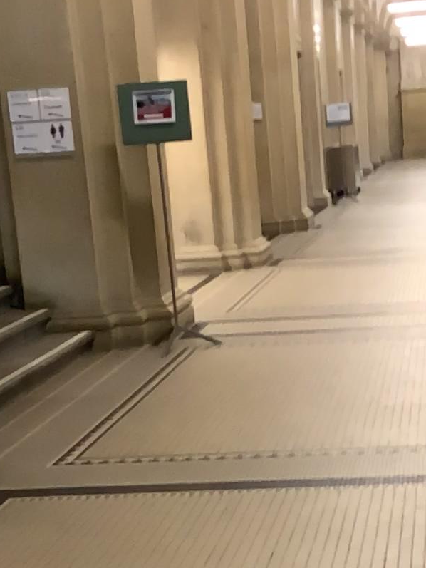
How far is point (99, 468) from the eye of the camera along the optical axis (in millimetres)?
4996

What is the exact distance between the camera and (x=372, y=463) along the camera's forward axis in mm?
4786

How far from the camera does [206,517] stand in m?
4.35

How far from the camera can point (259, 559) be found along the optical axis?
12.7 ft
